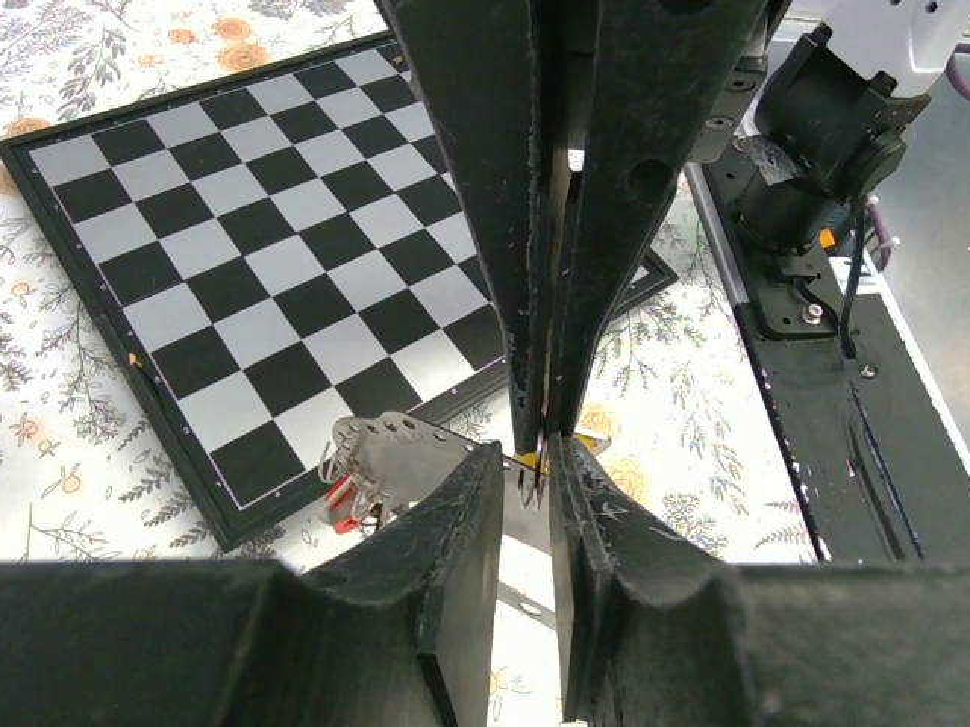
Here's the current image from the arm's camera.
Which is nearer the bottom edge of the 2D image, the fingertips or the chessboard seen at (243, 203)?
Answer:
the fingertips
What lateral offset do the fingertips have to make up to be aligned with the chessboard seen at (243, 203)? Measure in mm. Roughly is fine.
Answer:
left 183 millimetres
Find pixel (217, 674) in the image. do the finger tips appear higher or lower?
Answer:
higher
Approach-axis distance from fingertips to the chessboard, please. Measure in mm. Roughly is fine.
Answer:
265 millimetres
